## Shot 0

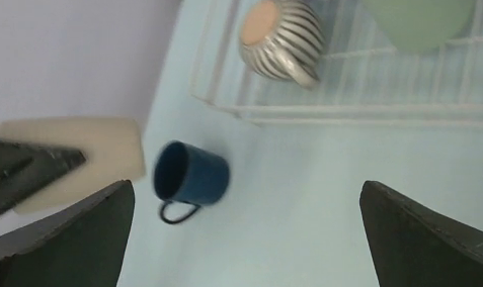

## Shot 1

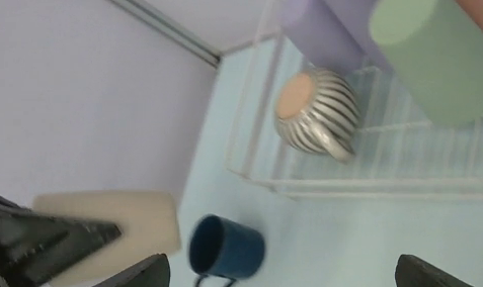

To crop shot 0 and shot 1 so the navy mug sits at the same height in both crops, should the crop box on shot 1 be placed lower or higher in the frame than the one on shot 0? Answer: lower
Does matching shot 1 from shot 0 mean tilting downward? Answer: no
